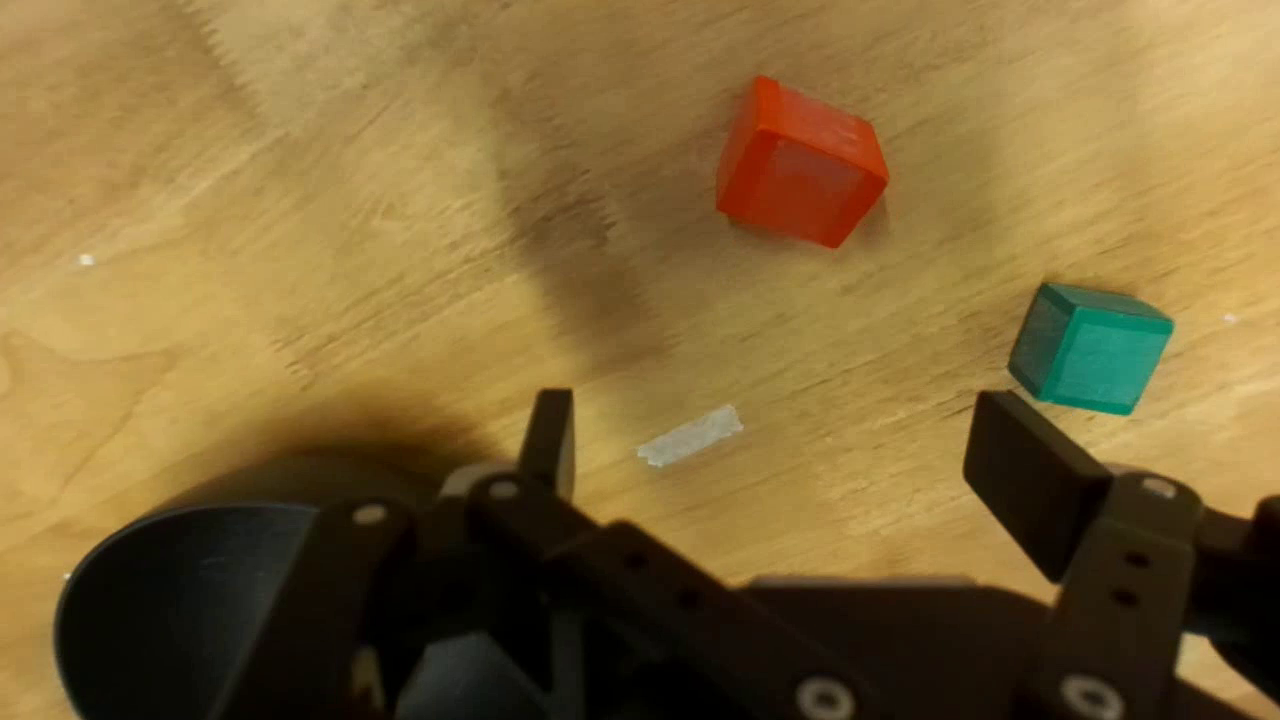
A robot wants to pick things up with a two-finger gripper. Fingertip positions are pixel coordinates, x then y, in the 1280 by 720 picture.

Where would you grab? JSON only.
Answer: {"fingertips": [[978, 325], [1163, 363]]}

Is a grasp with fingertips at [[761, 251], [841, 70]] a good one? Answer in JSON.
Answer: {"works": true}

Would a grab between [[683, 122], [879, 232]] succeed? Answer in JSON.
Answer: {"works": true}

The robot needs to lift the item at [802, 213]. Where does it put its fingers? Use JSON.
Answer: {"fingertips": [[697, 124], [889, 192]]}

